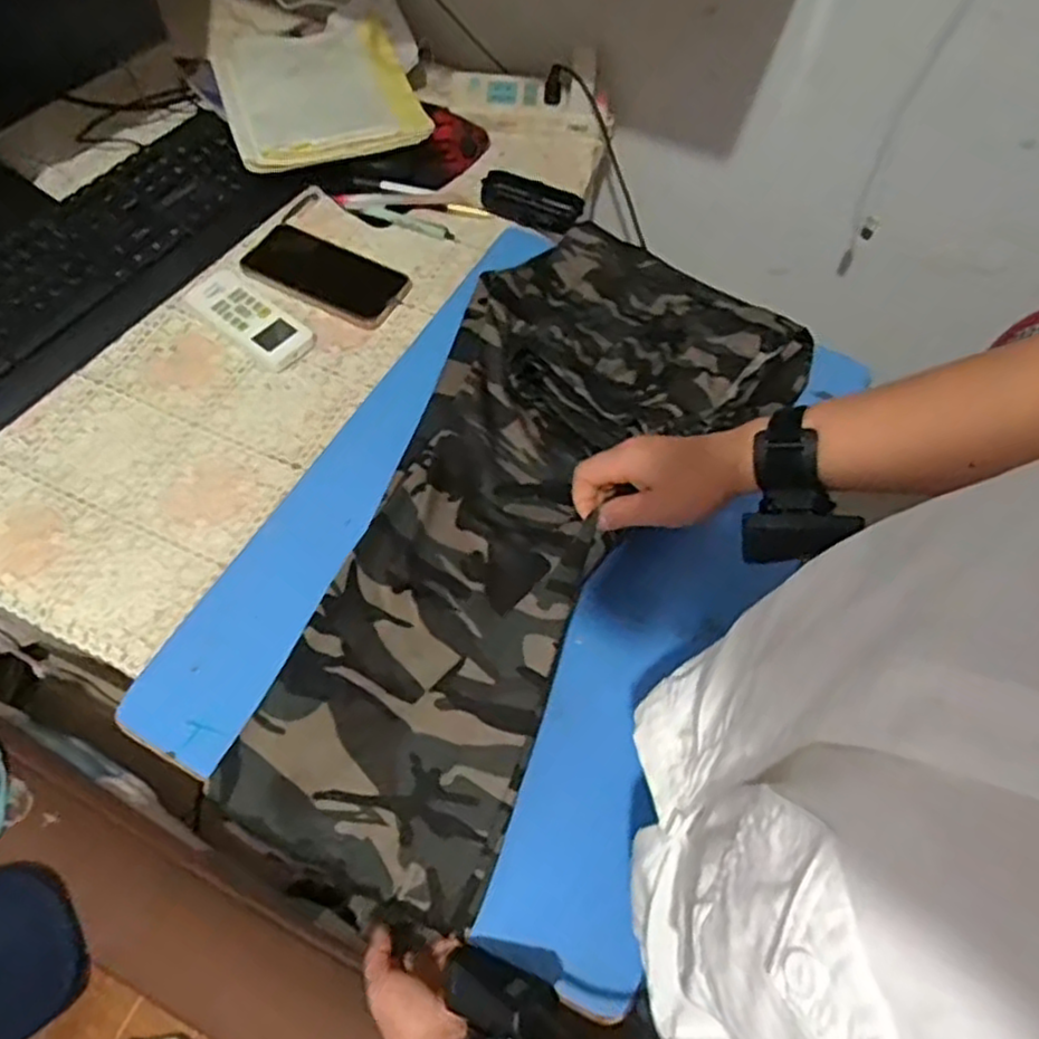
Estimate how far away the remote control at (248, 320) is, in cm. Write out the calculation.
Edges: (202, 281), (302, 357)
Real size across the view ≈ 12.2 cm
Apparent size = √((302 - 202)² + (357 - 281)²) = 126 px
Focal length ≈ 780 px
Distance = focal length · real size / apparent size = 780 · 12.2 / 126 = 75.5 cm
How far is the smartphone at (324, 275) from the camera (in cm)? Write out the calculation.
Edges: (258, 243), (396, 307)
Real size across the view ≈ 15.5 cm
Apparent size = √((396 - 258)² + (307 - 243)²) = 152 px
Distance = focal length · real size / apparent size = 780 · 15.5 / 152 = 79.5 cm
